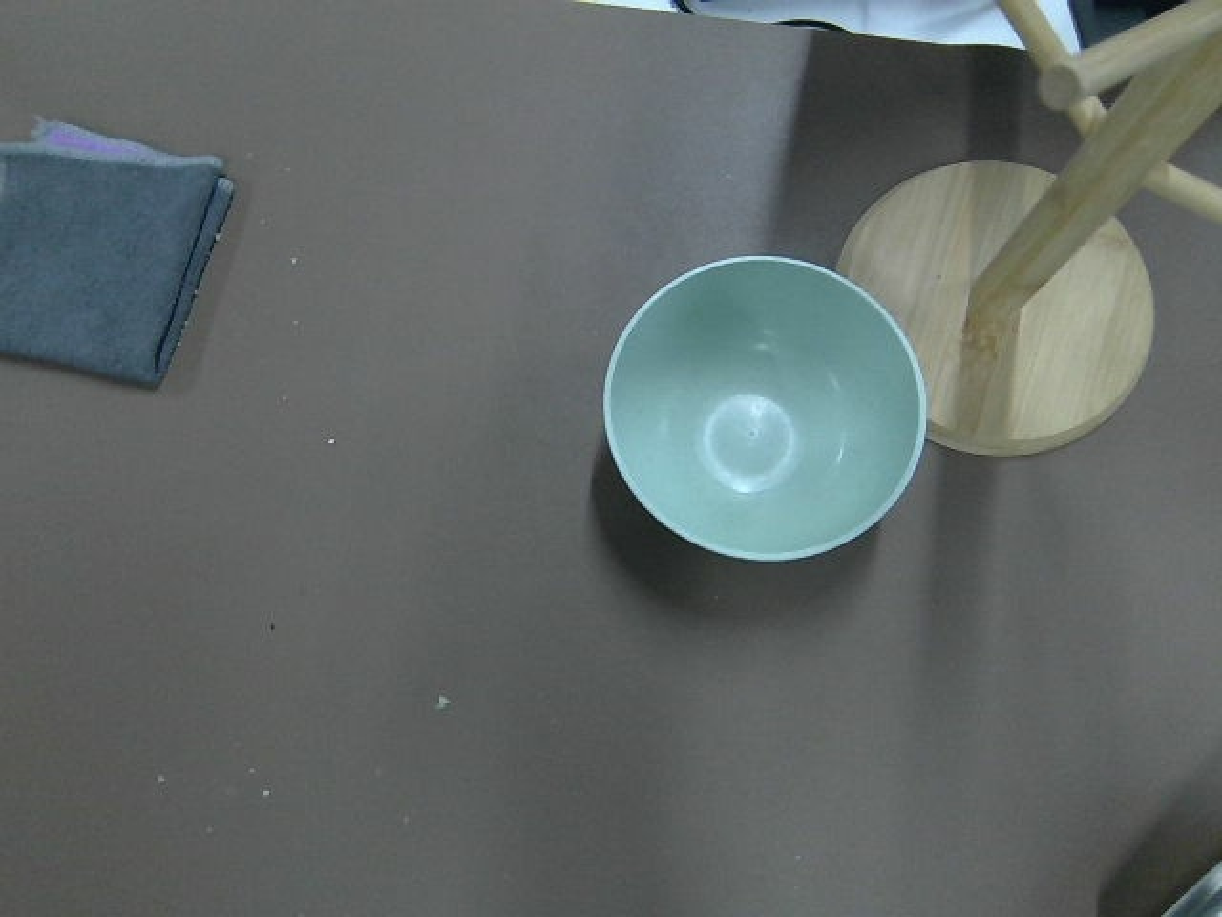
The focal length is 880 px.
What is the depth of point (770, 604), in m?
0.408
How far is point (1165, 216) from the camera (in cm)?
44.5
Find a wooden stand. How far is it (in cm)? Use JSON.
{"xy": [1007, 268], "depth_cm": 38.0}
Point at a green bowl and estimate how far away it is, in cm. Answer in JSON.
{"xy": [766, 390], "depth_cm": 42.1}
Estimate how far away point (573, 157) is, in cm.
47.2
